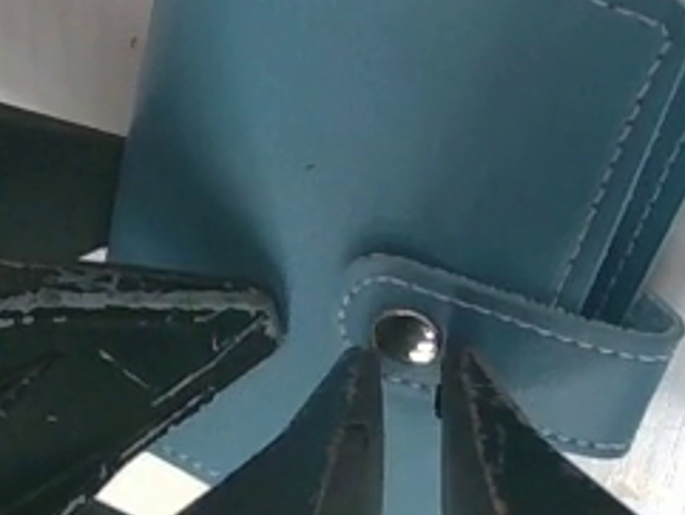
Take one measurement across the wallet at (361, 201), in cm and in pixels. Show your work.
Physical span ≈ 9.1 cm
Edges: (139, 95), (673, 350)
Apparent span = √((673 - 139)² + (350 - 95)²) = 592 px
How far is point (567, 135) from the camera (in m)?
0.15
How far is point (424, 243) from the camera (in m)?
0.16
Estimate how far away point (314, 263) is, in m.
0.17
